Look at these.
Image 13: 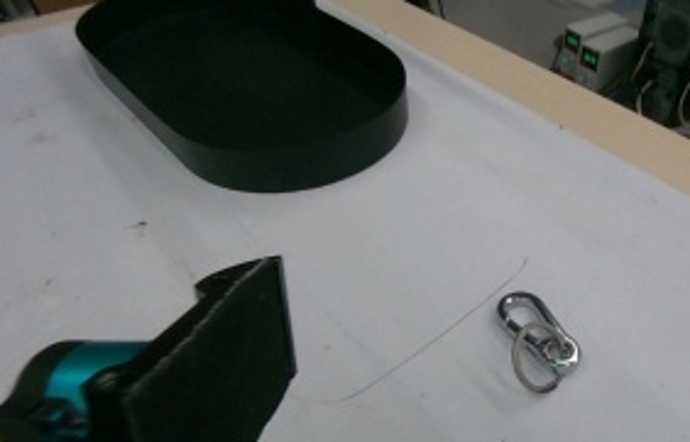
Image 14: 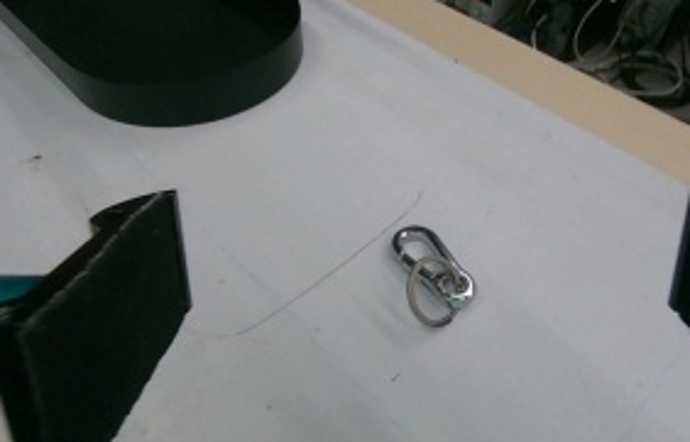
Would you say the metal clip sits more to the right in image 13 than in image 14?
Yes
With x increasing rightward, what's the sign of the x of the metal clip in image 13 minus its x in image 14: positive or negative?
Positive
